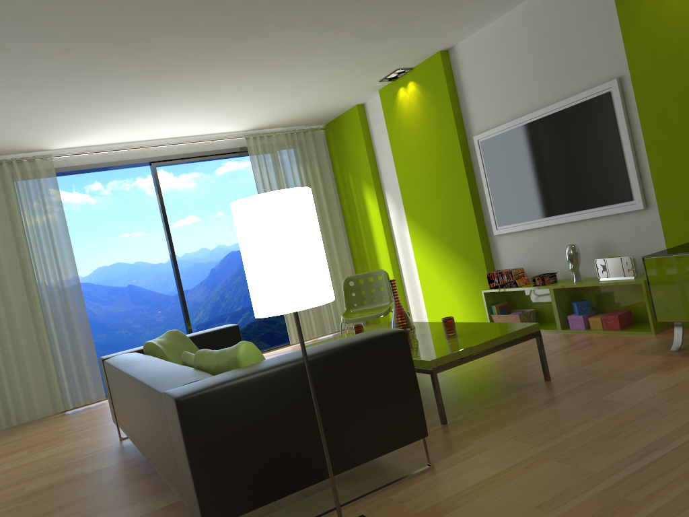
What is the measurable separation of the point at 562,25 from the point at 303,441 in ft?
12.4

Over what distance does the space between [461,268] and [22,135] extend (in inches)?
169

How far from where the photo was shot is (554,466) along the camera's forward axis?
2353 mm

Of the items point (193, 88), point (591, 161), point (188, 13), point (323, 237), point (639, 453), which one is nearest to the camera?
point (639, 453)

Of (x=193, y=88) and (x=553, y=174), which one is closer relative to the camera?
(x=553, y=174)

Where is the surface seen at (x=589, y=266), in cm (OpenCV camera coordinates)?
(194, 6, 472)

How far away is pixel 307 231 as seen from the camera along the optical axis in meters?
1.97

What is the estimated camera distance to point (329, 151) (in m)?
7.76

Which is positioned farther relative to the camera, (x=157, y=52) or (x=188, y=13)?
(x=157, y=52)

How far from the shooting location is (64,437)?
191 inches

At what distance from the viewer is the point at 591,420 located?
275 centimetres

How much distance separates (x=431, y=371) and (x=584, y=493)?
1.14 metres

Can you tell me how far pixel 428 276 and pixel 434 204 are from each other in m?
0.81

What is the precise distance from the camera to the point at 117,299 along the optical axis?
40.1 feet

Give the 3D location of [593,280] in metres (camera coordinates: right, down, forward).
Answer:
(1.89, 0.17, 4.53)

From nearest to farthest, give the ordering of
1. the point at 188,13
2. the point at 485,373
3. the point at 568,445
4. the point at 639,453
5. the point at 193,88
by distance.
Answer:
the point at 639,453 → the point at 568,445 → the point at 188,13 → the point at 485,373 → the point at 193,88

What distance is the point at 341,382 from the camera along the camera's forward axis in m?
2.39

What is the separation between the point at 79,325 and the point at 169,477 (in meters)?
4.00

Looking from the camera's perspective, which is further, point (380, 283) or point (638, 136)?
point (380, 283)

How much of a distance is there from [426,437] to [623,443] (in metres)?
0.79

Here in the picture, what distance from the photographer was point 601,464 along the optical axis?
89.8 inches

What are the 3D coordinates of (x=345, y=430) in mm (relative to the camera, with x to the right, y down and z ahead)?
(4, 686, 2382)

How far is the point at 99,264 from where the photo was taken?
12.1 m
